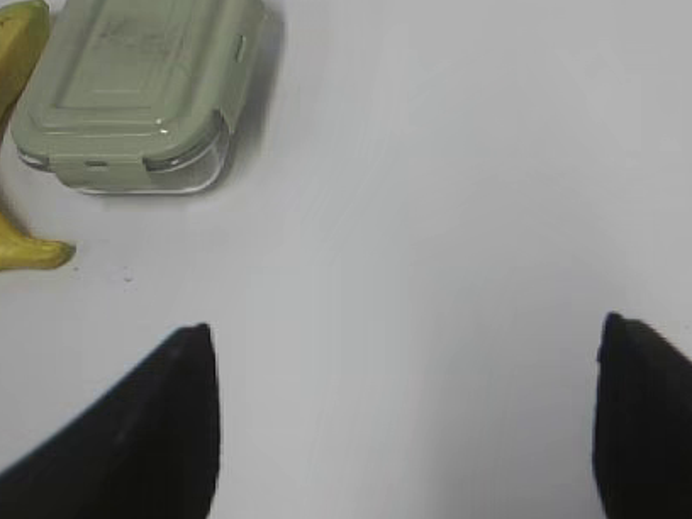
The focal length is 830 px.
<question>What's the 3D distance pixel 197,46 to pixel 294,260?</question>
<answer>116 millimetres</answer>
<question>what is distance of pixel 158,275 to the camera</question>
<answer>423 millimetres</answer>
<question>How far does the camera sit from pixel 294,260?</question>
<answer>413 millimetres</answer>
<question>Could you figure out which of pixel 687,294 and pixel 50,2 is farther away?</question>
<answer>Pixel 50,2</answer>
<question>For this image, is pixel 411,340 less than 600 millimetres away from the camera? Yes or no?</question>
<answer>Yes</answer>
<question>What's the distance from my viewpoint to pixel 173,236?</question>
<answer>434 millimetres</answer>
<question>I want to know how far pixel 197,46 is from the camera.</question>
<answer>414 millimetres</answer>
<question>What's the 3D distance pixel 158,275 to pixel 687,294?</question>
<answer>252 millimetres</answer>
